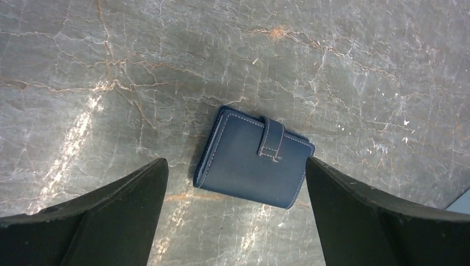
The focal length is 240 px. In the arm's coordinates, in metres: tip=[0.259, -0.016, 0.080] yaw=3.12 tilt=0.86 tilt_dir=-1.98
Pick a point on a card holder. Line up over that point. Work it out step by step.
Card holder: at (250, 169)
Going straight down, the gripper lands at: (208, 149)
Offset right in the picture ~ 0.037 m
Offset up in the picture ~ -0.021 m
Picture right, in the arm's axes = (cos(yaw), sin(yaw)) = (cos(3.12), sin(3.12)) = (-1.000, 0.022)
Picture up, in the arm's axes = (-sin(yaw), cos(yaw)) = (-0.022, -1.000)
Move = offset right * picture right + offset up * picture up = 0.037 * (-1.000, 0.022) + (-0.021) * (-0.022, -1.000) = (-0.037, 0.022) m
New position = tip + move = (0.259, -0.016) + (-0.037, 0.022) = (0.222, 0.006) m
Length of the move = sqrt((-0.037)**2 + 0.022**2) = 0.043 m
Lined up to begin with (within 0.02 m)? 0.043 >= 0.02, so no
